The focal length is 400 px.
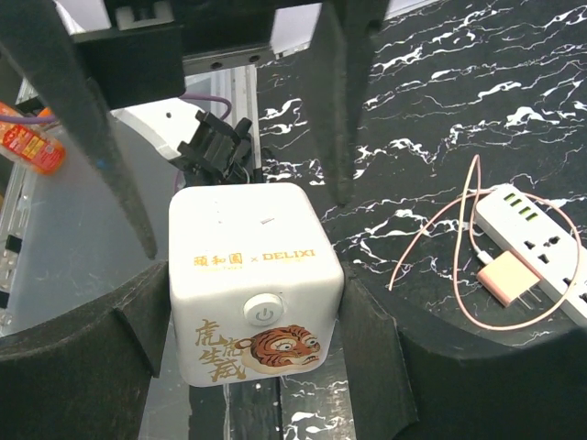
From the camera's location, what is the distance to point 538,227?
1.391ft

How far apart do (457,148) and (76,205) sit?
0.653 meters

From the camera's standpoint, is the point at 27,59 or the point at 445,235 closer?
the point at 27,59

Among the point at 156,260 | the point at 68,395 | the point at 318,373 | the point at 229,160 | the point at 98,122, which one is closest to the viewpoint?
the point at 68,395

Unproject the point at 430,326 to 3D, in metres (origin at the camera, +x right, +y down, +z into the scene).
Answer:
(0.029, 0.022, 0.084)

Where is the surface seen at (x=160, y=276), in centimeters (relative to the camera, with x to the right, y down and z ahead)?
(-4.4, 1.8, 12.8)

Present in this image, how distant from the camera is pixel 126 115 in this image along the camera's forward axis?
45.0 cm

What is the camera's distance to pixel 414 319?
8.9cm

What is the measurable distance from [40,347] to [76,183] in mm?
786

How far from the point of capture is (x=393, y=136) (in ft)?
1.849

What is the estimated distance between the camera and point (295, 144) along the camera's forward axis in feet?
2.012

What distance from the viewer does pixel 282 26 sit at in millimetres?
727

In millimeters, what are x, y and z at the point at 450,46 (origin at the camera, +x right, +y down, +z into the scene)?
(232, -257, 597)

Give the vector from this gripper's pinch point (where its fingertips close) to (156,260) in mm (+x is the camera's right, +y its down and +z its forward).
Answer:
(-197, 44, 454)

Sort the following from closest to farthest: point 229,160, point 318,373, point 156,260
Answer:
point 318,373
point 229,160
point 156,260

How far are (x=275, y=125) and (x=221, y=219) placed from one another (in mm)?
526

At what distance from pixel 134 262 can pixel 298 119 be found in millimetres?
346

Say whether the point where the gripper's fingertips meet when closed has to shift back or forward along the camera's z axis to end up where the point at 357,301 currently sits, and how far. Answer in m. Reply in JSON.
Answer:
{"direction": "back", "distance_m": 0.035}

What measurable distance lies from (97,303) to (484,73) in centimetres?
59.9

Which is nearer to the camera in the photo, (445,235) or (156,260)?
(445,235)

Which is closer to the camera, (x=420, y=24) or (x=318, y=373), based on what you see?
(x=318, y=373)

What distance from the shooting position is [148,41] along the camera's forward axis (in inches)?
6.23

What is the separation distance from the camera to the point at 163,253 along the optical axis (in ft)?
1.997

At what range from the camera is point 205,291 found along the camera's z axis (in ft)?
0.388

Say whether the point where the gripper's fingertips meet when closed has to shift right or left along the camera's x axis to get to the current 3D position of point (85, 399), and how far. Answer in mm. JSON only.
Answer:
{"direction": "left", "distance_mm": 26}

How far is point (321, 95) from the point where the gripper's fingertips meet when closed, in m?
0.089

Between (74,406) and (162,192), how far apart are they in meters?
0.625
